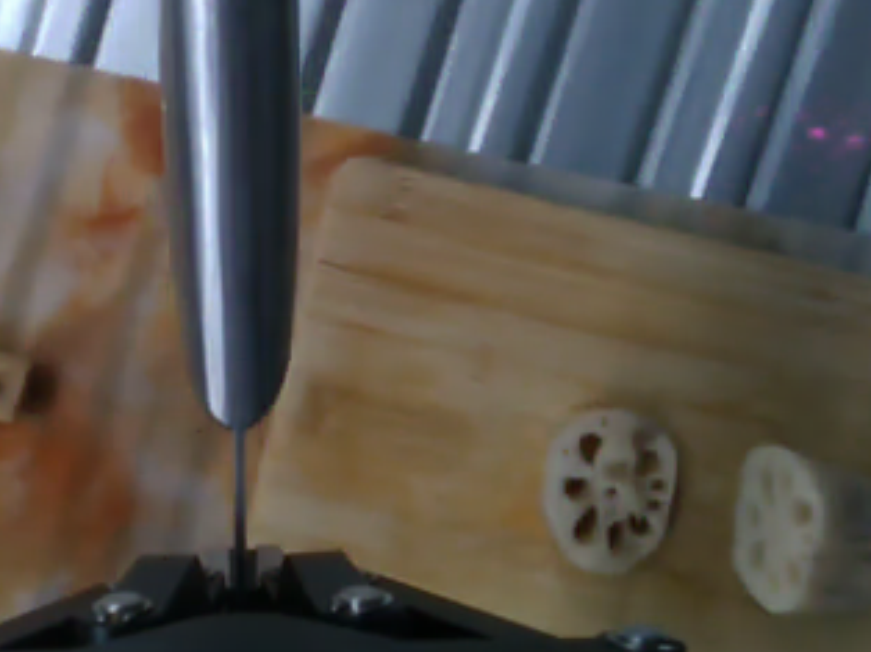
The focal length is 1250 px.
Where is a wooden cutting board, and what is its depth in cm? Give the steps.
Pixel: (509, 309)
Edges: (690, 646), (782, 260)
Apparent span = sqrt((782 - 690)^2 + (646 - 260)^2) = 397 px
True span: about 13.9 cm
Distance = focal length * true span / apparent span = 1250 * 13.9 / 397 = 43.8 cm
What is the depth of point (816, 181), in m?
0.446
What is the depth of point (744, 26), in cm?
44.2
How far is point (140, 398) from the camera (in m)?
0.455
